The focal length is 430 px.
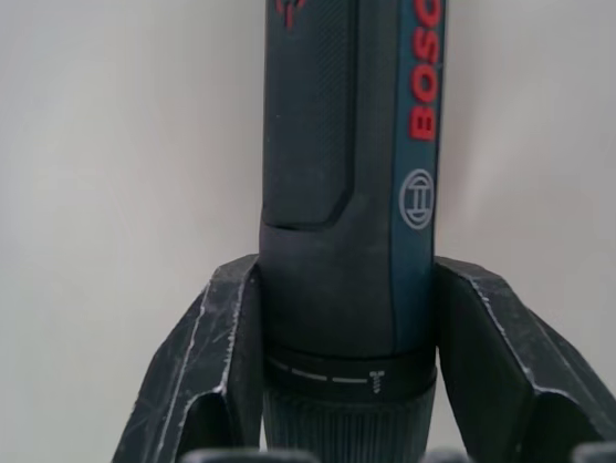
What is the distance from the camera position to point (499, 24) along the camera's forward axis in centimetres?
8.7

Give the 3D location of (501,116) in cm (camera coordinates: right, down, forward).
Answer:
(4.1, -2.4, 9.1)

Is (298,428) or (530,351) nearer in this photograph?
(530,351)

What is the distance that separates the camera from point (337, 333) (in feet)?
0.255

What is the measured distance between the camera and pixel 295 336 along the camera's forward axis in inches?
3.16

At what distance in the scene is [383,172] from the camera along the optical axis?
0.236ft

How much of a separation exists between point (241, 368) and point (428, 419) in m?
0.041

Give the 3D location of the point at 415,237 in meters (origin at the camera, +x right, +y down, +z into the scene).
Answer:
(0.019, 0.001, 0.076)

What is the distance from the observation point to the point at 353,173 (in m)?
0.072

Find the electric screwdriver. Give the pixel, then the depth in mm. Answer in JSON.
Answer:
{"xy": [350, 178], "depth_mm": 72}

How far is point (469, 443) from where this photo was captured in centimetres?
7.4

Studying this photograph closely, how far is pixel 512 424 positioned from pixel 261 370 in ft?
0.145

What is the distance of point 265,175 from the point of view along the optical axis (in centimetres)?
8.0

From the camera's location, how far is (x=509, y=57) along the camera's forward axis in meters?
0.089

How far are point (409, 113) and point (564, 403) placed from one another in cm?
4.8

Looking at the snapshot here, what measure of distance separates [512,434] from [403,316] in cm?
2.5
